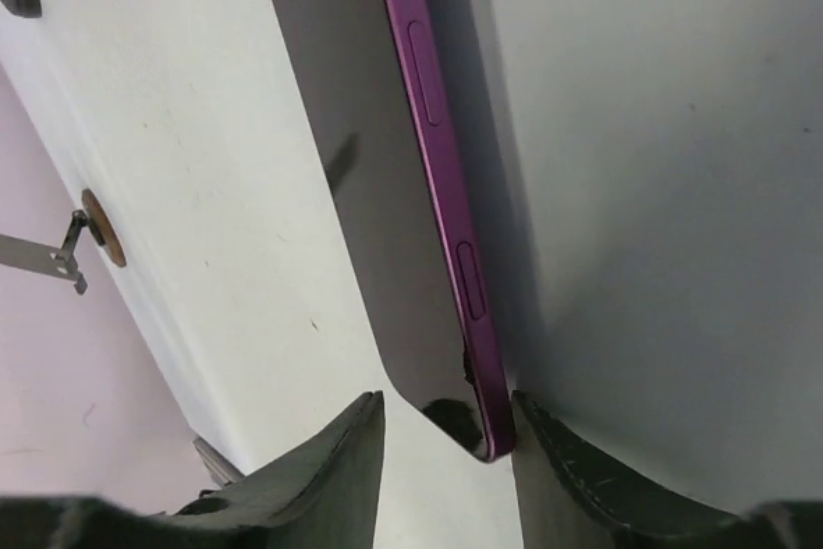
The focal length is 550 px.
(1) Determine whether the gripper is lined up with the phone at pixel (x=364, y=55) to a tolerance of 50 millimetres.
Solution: no
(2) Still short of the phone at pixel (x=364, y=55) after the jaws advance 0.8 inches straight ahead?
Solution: yes
